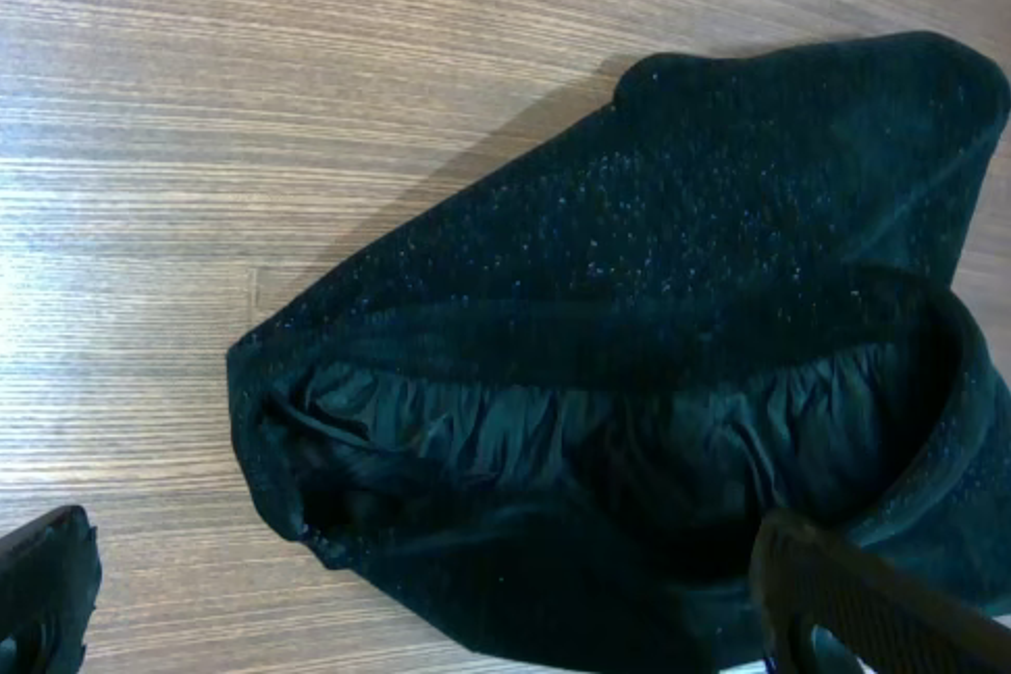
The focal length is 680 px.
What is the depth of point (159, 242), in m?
0.295
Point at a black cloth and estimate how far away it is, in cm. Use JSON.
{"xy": [652, 348], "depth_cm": 31.7}
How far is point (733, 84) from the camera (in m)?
0.346
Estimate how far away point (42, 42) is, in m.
0.281
